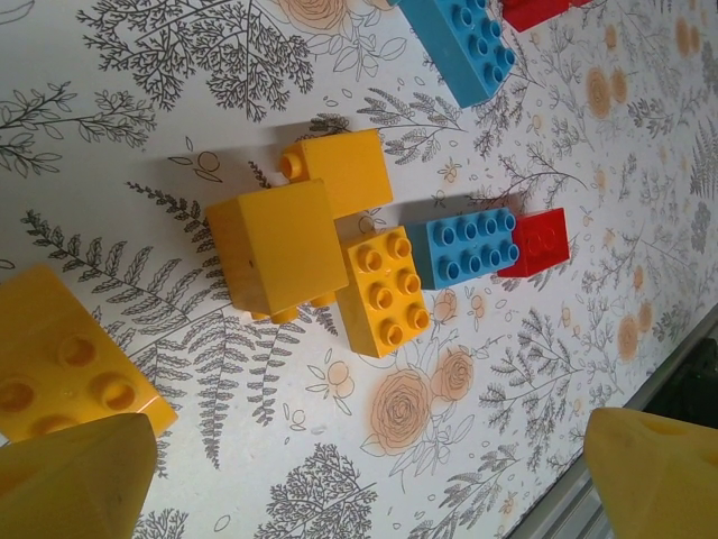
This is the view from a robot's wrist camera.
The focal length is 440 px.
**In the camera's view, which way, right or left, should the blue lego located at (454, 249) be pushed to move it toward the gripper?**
left

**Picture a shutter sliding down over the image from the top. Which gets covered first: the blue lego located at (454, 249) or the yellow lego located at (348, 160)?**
the yellow lego

